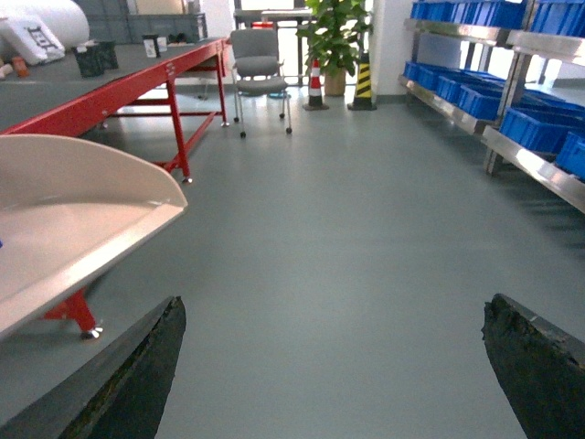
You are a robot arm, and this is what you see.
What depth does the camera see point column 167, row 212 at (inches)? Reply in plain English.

Relative to the camera, point column 167, row 212 sits at a depth of 12.2in.

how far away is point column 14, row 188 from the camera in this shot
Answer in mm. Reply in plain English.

The distance between the lens and point column 14, row 188 is 317mm.

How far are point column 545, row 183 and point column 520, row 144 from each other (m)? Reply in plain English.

The segment joining point column 545, row 183 and point column 520, row 144 has a length of 0.337m.

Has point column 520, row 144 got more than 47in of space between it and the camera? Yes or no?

yes

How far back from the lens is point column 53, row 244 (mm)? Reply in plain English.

The distance between the lens and point column 53, row 244 is 284mm.

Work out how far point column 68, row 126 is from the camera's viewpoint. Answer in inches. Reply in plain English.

Point column 68, row 126 is at a depth of 48.2in.

